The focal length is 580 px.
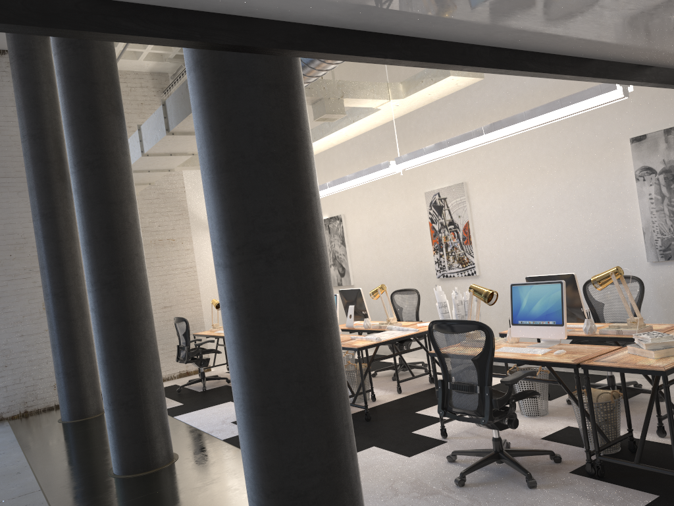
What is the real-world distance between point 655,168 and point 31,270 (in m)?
8.27

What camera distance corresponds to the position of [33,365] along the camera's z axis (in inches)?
340

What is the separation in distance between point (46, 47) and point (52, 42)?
3.18 metres

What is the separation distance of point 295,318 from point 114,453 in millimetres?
3470

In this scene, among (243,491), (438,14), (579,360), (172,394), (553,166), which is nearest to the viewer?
(438,14)

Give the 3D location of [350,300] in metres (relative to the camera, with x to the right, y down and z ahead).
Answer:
(0.17, 0.47, 7.26)

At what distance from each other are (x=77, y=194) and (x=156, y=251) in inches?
187

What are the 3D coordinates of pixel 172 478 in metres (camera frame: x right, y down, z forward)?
(-1.35, 1.78, 4.80)

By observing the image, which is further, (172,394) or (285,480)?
(172,394)

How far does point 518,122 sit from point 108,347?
12.8ft

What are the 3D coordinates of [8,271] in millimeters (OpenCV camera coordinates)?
(-4819, 133, 8555)

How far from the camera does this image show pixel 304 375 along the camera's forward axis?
2.47 metres

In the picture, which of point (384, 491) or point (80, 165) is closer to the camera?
point (384, 491)

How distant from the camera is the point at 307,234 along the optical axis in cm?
254

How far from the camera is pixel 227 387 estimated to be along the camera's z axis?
838 centimetres

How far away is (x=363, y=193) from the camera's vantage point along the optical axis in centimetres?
916

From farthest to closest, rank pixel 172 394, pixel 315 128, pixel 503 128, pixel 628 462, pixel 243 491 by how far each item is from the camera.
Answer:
pixel 172 394 → pixel 315 128 → pixel 503 128 → pixel 243 491 → pixel 628 462

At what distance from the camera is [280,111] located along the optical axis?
8.22 ft

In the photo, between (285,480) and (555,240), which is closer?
(285,480)

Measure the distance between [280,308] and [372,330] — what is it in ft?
14.6

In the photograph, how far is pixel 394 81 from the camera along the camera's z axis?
27.1 ft

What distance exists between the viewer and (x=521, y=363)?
403cm

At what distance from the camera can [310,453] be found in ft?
8.10
